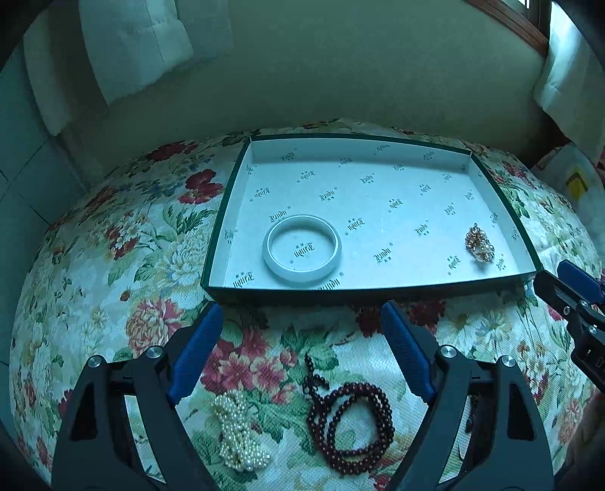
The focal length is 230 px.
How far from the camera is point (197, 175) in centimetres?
31.6

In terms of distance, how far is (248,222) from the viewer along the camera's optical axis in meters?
0.231

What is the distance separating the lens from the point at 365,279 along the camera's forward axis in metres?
0.190

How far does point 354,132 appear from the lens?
347 millimetres

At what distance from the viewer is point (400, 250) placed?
0.206 meters

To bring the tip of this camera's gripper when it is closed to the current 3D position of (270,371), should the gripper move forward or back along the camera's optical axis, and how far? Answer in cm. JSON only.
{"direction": "forward", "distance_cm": 1.9}

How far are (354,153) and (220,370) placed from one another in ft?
0.942

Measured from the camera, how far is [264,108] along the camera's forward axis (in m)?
0.412

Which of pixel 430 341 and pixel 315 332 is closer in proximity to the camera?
pixel 430 341

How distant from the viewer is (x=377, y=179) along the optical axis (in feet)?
0.878

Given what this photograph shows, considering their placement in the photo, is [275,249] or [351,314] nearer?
[351,314]

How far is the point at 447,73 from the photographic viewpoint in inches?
13.05

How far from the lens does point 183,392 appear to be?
6.2 centimetres

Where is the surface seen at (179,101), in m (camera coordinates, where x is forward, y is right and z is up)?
(0.368, -0.254, 0.296)

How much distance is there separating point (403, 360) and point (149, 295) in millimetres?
213

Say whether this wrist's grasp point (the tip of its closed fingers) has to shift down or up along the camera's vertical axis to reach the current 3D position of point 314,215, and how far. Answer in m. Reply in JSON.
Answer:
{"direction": "up", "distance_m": 0.062}

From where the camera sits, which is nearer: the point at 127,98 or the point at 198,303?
the point at 198,303

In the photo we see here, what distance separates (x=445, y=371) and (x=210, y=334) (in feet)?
0.329

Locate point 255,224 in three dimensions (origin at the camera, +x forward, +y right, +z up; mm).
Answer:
(229, -46, 20)

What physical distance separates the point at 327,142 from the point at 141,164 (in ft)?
1.166

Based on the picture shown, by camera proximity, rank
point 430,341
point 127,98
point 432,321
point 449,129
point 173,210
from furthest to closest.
point 449,129 → point 127,98 → point 173,210 → point 432,321 → point 430,341

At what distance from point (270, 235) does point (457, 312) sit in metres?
0.184

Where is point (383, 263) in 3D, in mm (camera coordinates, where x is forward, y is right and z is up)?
(199, 73, -18)

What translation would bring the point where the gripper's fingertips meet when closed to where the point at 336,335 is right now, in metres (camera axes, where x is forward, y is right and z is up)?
(0.034, 0.026, -0.035)

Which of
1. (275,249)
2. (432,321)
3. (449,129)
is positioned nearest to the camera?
(432,321)

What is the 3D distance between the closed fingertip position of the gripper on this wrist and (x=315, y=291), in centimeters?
2.1
